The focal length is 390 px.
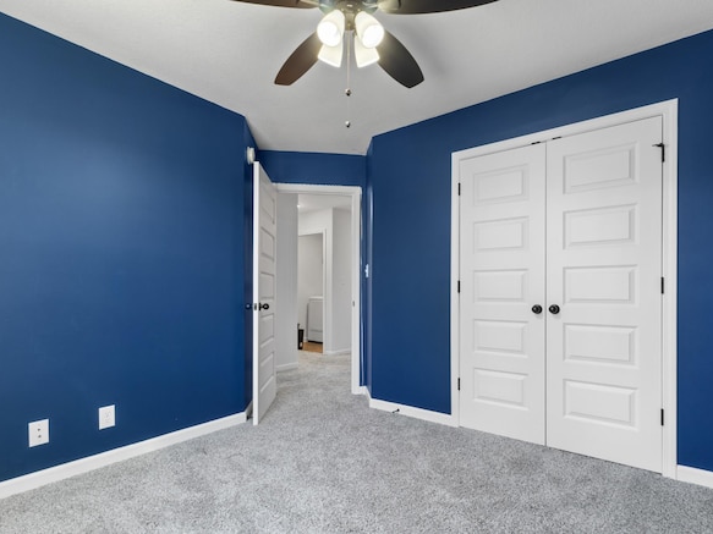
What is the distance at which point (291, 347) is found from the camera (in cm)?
504

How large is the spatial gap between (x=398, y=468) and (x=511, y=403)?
1003 millimetres

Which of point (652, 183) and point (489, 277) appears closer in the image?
point (652, 183)

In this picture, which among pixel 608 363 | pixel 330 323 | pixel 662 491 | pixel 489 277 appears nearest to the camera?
pixel 662 491

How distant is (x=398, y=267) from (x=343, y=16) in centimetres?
207

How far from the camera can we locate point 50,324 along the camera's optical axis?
2.11m

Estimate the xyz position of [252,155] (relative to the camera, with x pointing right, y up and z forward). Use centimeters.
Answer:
(-88, 94, 331)

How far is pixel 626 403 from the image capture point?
233cm

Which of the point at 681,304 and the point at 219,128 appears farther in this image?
the point at 219,128

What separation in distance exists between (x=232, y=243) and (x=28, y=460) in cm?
174

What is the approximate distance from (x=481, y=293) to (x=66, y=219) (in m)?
2.69

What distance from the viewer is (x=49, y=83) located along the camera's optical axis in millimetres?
2128

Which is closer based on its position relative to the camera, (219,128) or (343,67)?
(343,67)

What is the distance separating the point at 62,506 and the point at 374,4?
106 inches

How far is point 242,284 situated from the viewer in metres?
3.16

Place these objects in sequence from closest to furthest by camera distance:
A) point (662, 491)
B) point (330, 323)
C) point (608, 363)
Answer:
point (662, 491)
point (608, 363)
point (330, 323)

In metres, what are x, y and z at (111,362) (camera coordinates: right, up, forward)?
(-1.47, -0.57, 2.35)

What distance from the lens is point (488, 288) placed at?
287 centimetres

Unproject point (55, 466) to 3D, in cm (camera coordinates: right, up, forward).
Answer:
(-164, -108, 212)

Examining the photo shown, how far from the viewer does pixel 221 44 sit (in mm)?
2168

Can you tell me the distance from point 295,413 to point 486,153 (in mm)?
2565

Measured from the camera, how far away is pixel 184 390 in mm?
2723

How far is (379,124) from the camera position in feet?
10.7
